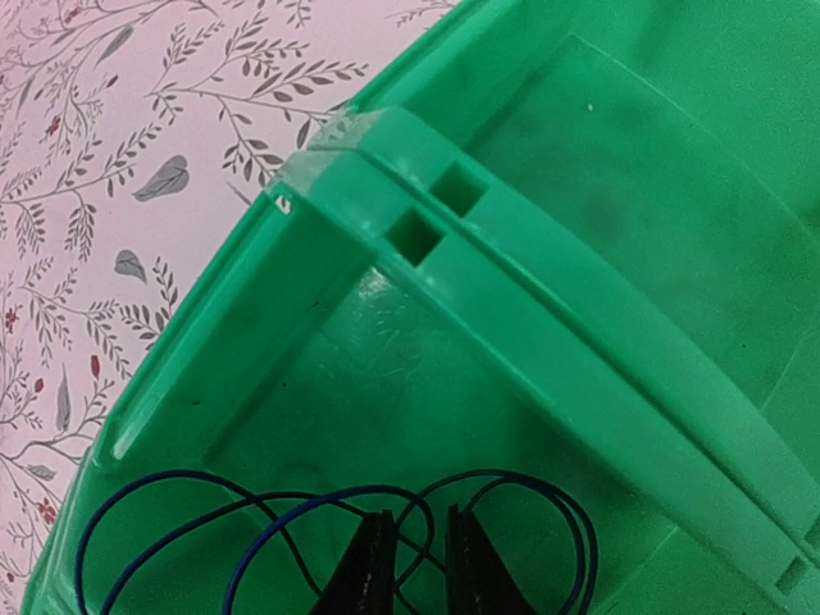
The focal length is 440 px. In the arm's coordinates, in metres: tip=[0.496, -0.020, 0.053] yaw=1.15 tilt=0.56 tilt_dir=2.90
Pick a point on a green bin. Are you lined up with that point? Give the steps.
Green bin: pixel (540, 265)
Going straight down, the gripper lands at: (430, 482)
Offset right in the picture ≈ 0.023 m
Offset up in the picture ≈ 0.053 m
Picture right, in the arm's axes = (cos(yaw), sin(yaw)) = (cos(1.15), sin(1.15)) = (0.408, 0.913)
Picture up, in the arm's axes = (-sin(yaw), cos(yaw)) = (-0.913, 0.408)
Move = offset right · picture right + offset up · picture up = 0.023 · (0.408, 0.913) + 0.053 · (-0.913, 0.408) = (-0.039, 0.043) m
Target = tip + move = (0.496, -0.020) + (-0.039, 0.043) = (0.457, 0.023) m
Distance to move = √((-0.039)² + 0.043²) = 0.058 m
Lined up (within 0.02 m)? 0.058 ≥ 0.02, so no
